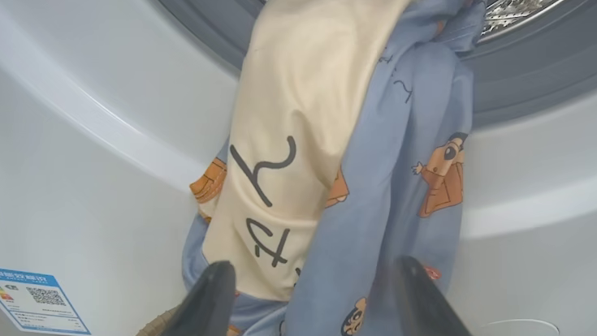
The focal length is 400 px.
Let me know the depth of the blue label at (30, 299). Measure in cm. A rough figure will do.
roughly 34 centimetres
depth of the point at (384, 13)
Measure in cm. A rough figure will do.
roughly 20 centimetres
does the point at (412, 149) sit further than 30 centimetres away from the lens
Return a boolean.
false
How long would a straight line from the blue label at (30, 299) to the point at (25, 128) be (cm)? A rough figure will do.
roughly 20 centimetres
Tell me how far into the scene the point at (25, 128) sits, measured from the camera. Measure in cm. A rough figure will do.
roughly 22 centimetres
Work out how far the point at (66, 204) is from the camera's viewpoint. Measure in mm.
roughly 263 millimetres
